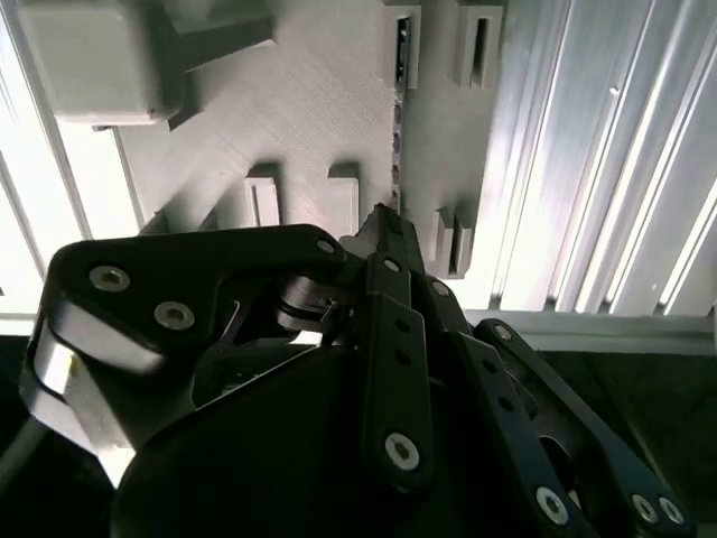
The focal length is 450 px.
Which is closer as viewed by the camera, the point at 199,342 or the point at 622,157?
the point at 199,342

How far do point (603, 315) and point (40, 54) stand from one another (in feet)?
1.118

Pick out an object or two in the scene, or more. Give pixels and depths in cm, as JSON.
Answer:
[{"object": "slotted block", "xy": [402, 46], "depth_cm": 20.2}]

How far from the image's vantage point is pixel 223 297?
0.091 meters

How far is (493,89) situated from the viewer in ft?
0.762

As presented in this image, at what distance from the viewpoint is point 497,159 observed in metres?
0.258

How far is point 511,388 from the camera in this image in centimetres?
9.3

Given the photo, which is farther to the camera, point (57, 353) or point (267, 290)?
point (267, 290)

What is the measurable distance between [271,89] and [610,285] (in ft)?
0.834

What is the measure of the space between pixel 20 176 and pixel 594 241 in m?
0.364

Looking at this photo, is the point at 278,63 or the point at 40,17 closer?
the point at 40,17

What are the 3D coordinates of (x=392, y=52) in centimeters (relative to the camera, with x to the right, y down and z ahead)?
(1.6, -9.8, 20.4)

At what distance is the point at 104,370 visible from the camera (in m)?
0.073

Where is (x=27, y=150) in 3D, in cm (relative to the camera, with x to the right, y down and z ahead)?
(-19.7, -6.8, 26.1)

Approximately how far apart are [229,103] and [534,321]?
0.819 ft

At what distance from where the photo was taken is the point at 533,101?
9.50 inches

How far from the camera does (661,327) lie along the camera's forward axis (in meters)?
0.322

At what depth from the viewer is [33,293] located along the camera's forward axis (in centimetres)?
31.7
